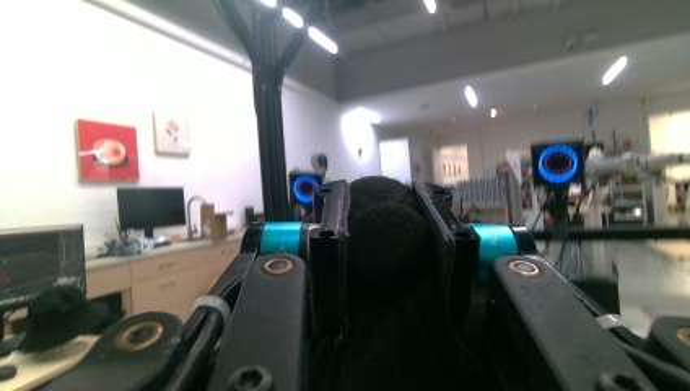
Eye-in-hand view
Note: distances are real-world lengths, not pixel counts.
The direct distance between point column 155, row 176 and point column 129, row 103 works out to 2ft.
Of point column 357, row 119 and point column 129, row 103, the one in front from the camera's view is point column 129, row 103.
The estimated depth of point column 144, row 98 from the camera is 11ft.
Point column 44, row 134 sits 9ft from the camera.
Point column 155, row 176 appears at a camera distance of 11ft.
